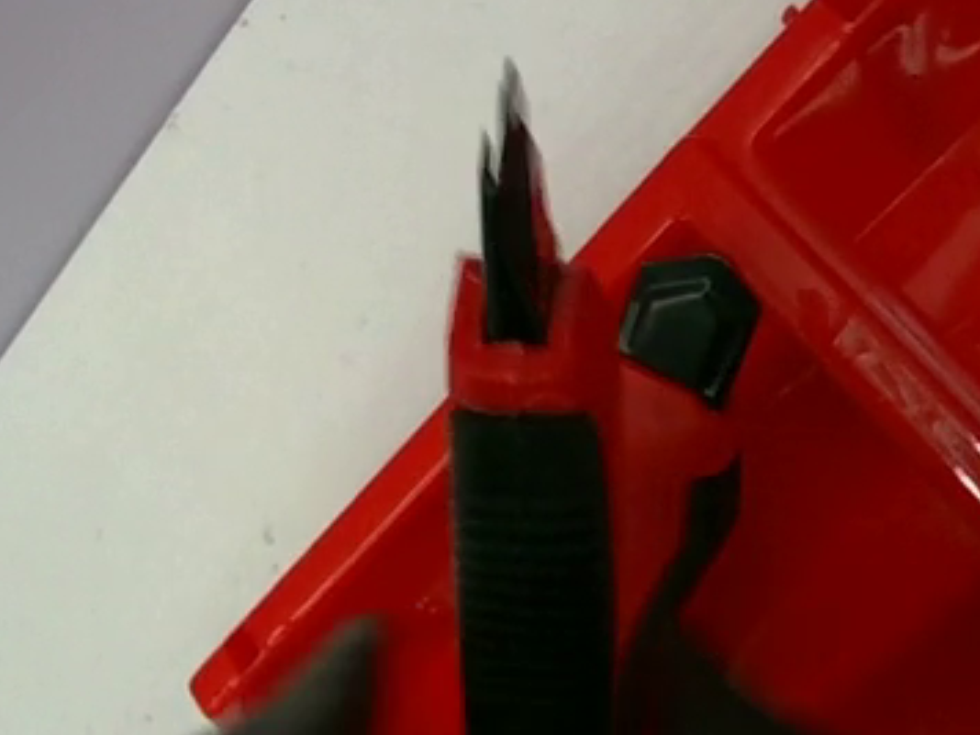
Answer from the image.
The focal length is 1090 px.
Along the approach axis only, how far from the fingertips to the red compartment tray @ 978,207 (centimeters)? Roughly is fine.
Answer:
10
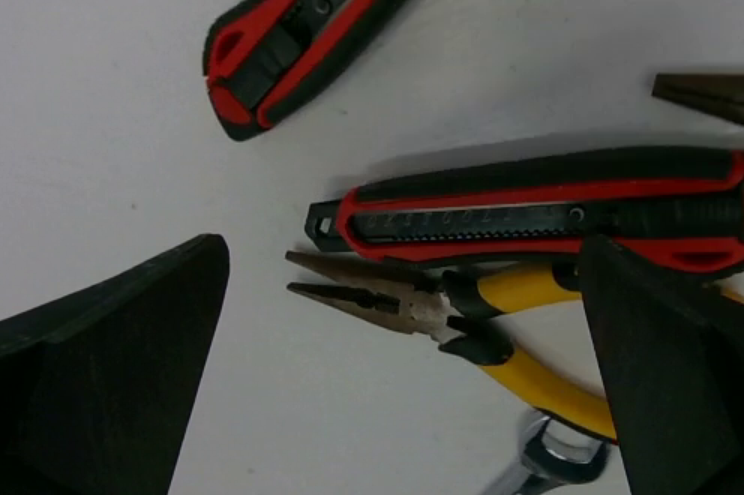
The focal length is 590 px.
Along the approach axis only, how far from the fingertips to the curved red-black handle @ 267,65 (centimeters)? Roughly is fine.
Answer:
7
